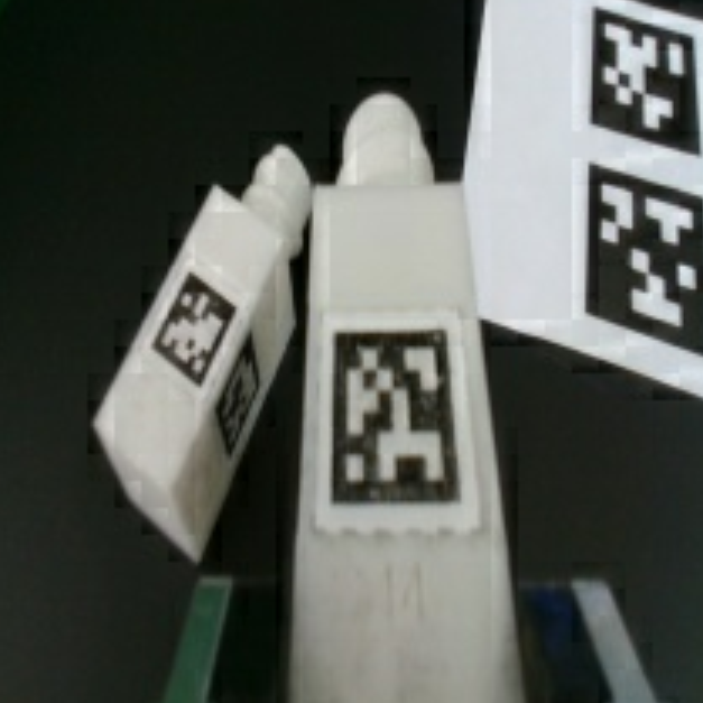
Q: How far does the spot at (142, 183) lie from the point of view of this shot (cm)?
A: 23.8 cm
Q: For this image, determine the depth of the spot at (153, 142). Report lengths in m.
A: 0.246 m
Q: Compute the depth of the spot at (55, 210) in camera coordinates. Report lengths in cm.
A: 23.4 cm
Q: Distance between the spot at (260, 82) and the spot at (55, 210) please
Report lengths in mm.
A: 96 mm
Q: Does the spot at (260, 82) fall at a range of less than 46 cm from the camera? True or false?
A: true
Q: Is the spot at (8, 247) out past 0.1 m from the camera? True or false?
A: true
